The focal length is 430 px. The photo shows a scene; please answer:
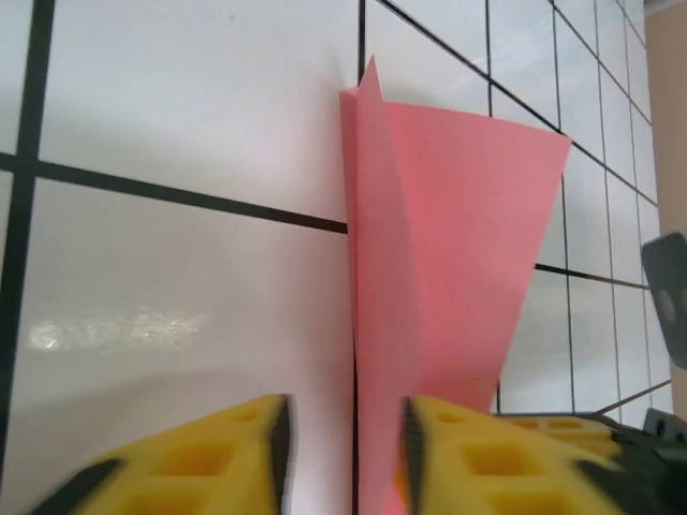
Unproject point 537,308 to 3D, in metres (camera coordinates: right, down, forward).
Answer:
(0.116, 0.029, 0.251)

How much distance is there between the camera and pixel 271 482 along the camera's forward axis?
7.3cm

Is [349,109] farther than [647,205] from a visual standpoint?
No

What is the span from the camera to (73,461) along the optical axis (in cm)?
9.1

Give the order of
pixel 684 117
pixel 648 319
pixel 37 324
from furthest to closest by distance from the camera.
pixel 684 117 → pixel 648 319 → pixel 37 324

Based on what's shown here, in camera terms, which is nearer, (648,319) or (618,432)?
(618,432)

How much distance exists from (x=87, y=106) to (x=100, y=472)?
0.264ft

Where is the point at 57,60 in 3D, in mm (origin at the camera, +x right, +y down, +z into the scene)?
(-64, -45, 95)

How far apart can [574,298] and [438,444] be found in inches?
10.62

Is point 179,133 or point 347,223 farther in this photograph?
point 347,223

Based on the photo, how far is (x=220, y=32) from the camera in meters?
0.124

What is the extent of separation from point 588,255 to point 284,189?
0.917ft

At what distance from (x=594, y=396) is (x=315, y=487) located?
0.259m

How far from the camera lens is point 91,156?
98 mm

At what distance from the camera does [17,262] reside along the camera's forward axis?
0.088 metres

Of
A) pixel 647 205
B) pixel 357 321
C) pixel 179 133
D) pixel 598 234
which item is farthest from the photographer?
pixel 647 205

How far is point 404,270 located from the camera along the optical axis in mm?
124

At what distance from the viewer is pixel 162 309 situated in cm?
10.7

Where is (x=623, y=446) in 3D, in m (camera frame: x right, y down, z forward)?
(0.080, 0.053, 0.119)

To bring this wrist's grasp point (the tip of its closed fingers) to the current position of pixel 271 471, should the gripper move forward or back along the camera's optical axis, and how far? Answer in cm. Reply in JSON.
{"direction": "back", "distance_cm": 2.0}

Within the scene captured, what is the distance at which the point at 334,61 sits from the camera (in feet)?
0.506

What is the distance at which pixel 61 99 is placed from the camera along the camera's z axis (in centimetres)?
9.5

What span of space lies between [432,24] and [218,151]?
13.8 cm

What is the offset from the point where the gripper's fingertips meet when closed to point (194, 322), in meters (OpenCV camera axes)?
(-0.040, -0.018, 0.018)

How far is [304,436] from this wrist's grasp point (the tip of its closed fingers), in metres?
0.046

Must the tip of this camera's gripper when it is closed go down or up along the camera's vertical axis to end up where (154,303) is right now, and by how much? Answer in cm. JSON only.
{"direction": "up", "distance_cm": 2.3}
